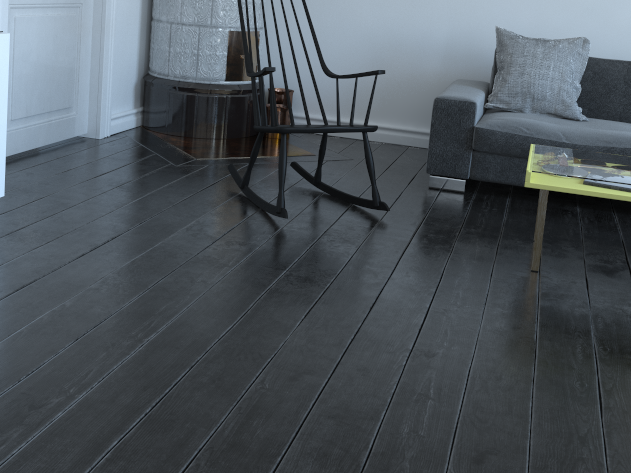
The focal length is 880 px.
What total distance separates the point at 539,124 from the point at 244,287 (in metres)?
2.16

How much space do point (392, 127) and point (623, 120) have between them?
1.46m

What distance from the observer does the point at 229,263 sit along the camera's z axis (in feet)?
10.4

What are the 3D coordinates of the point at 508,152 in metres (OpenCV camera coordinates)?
(0.97, -0.42, 4.37)

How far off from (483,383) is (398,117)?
3.44 metres

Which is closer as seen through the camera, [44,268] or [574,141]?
[44,268]

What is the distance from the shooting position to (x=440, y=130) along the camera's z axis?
14.6 feet

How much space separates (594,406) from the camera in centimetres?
235

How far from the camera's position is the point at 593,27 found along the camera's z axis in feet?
17.1

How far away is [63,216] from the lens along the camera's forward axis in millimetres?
3559

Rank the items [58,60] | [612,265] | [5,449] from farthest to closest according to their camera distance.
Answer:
[58,60] > [612,265] > [5,449]

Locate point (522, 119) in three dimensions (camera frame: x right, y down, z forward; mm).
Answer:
(1076, -604, 4518)

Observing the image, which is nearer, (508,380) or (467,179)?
(508,380)

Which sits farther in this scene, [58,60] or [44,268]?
[58,60]

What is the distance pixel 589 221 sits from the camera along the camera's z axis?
419cm

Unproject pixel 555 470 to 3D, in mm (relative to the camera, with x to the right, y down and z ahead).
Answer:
(533, 512, 2036)

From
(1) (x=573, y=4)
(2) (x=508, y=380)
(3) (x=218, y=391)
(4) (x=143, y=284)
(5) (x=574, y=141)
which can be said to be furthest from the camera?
(1) (x=573, y=4)

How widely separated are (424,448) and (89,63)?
356 cm

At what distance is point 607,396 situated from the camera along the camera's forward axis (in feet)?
7.90

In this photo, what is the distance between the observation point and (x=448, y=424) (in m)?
2.20

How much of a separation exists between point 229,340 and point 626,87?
324 centimetres

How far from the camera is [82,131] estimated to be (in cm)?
502

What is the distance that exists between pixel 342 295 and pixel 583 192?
97 centimetres
